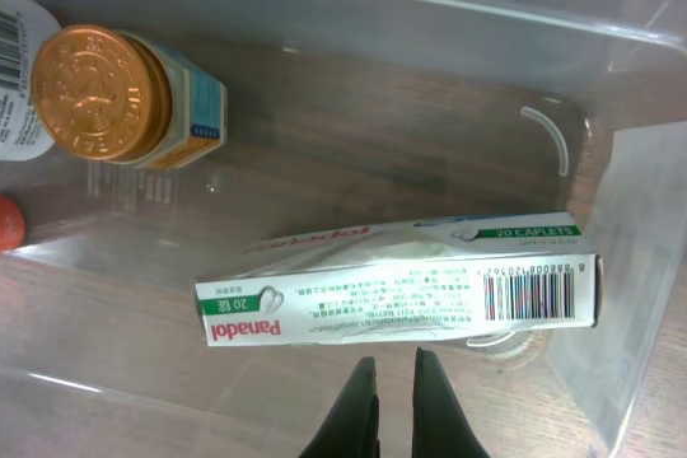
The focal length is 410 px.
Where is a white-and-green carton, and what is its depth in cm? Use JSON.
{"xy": [457, 277], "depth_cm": 12.2}
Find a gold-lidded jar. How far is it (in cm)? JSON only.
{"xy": [101, 89], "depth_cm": 12.1}
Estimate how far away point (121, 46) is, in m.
0.119
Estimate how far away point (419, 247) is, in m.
0.126
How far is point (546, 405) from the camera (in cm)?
18.2
